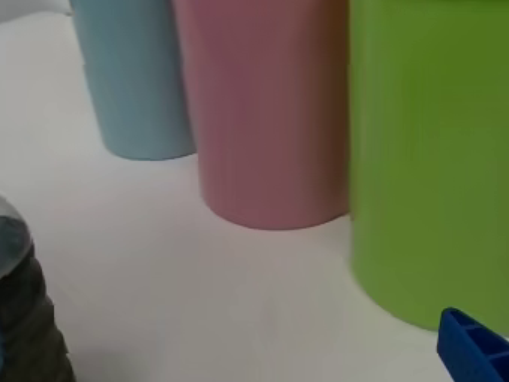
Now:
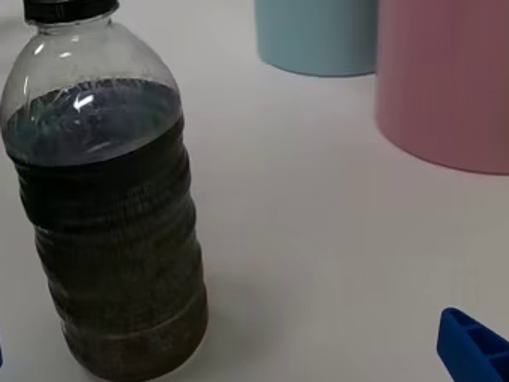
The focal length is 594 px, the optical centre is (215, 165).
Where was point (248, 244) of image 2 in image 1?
[104, 320]
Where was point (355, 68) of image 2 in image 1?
[180, 149]
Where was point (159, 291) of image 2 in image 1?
[33, 376]
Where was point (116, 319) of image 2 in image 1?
out of view
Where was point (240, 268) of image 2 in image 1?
[99, 341]
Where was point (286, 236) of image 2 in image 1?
[133, 308]
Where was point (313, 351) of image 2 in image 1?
out of view
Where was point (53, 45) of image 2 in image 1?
out of view
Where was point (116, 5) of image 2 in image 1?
out of view
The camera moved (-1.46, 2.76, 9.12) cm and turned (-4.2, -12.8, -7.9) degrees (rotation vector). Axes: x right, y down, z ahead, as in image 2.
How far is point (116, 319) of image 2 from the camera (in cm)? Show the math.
Match in image 1: out of view, so can't triangulate
Depth by eye ≈ 24.1 cm
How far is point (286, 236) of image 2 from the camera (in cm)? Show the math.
Match in image 1: (133, 308)
Lens distortion: small
Without the rotation = (133, 308) rotated by (4.2, 12.8, 7.9) degrees = (251, 258)
Parallax in x = 251 - 286 = -35 px
Pixels from centre = 251 - 215 = 36 px
Depth = (focal length * move right - pixels from centre * move ahead) / parallax = (594 * (-1.46) - 36 * 9.12) / (-35) = (-867.24 - 328.32) / (-35) = -1195.56 / (-35) = 34.2 cm
